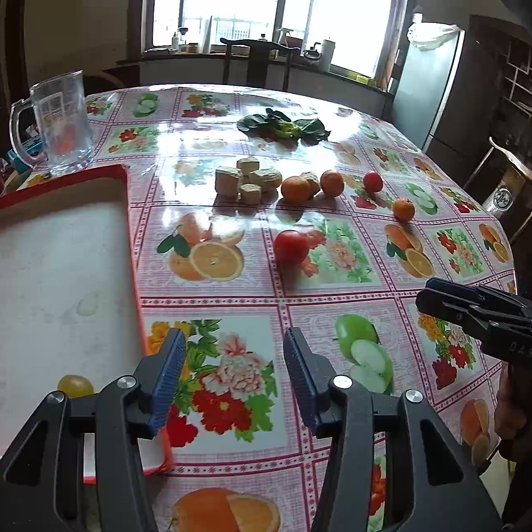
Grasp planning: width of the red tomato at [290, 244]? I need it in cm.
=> I'd estimate 3.1 cm.
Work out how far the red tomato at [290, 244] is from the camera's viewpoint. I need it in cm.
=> Around 20.9 cm.
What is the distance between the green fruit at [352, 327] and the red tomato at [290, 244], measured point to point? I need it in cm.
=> Around 8.8 cm.
